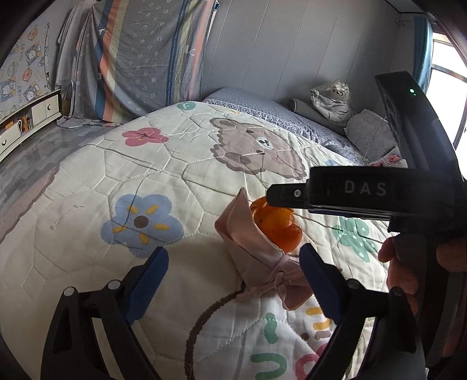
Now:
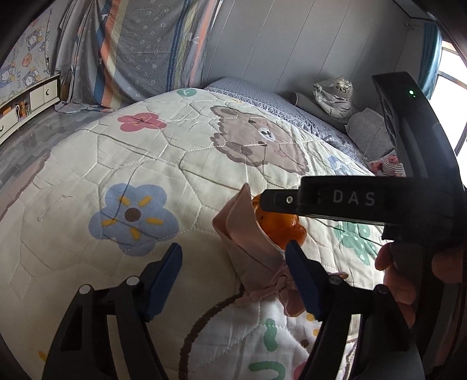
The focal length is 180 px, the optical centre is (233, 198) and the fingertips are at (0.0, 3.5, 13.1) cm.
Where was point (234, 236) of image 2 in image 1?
[235, 237]
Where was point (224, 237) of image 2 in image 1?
[226, 238]
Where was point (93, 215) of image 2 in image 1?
[104, 223]
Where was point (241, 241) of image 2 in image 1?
[242, 242]
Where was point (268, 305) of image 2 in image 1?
[268, 300]
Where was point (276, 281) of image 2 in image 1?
[274, 276]
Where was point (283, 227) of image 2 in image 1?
[279, 228]
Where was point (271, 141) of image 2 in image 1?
[269, 149]
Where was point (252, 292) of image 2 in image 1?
[252, 288]
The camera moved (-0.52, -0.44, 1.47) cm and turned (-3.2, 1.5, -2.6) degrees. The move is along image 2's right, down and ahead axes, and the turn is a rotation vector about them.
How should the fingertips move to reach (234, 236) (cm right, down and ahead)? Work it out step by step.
Same point in image 1: (235, 237)
Lens distortion: too large to triangulate
Depth by eye ≈ 12.2 cm
Right of the camera = (x - centre x) · depth / focal length = (234 - 233) · 12.2 / 180 = 0.1 cm
Down from the camera = (y - centre y) · depth / focal length = (236 - 198) · 12.2 / 180 = 2.6 cm
Offset = (right, down, depth) - fingertips = (0.1, 2.6, 12.2) - (0.0, 3.5, 13.1) = (0.1, -0.9, -0.9) cm
Would closing now pinch that exact spot? maybe
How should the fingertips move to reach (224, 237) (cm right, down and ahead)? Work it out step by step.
Same point in image 1: (226, 238)
Lens distortion: small
Corrected for the turn = (226, 238) rotated by (3.2, -1.5, 2.6) degrees = (220, 227)
Disparity in y = 227 - 237 = -10 px
Pixels from centre = 227 - 198 = 29 px
Depth = (focal length · move down - pixels from centre · move ahead) / disparity = (180 · (-0.44) - 29 · 1.47) / (-10) = (-79.2 - 42.63) / (-10) = -121.83 / (-10) = 12.2 cm
Right of the camera = (x - centre x) · depth / focal length = (224 - 233) · 12.2 / 180 = -0.6 cm
Down from the camera = (y - centre y) · depth / focal length = (237 - 198) · 12.2 / 180 = 2.6 cm
Offset = (right, down, depth) - fingertips = (-0.6, 2.6, 12.2) - (0.0, 3.5, 13.1) = (-0.6, -0.9, -0.9) cm
Would closing now pinch that exact spot? maybe
